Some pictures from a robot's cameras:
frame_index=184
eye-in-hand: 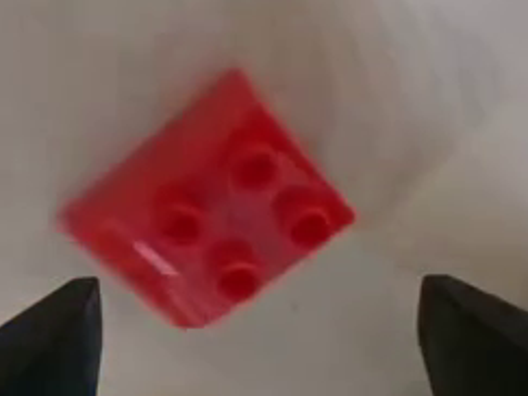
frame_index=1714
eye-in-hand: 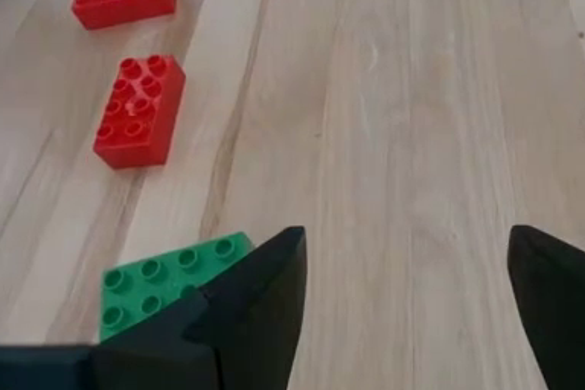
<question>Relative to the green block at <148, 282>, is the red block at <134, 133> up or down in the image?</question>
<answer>up</answer>
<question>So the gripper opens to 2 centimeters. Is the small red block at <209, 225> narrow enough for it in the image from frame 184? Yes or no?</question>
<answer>no</answer>
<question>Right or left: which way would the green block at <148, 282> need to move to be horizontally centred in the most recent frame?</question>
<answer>right</answer>
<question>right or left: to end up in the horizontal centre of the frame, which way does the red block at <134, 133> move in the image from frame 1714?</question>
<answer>right</answer>
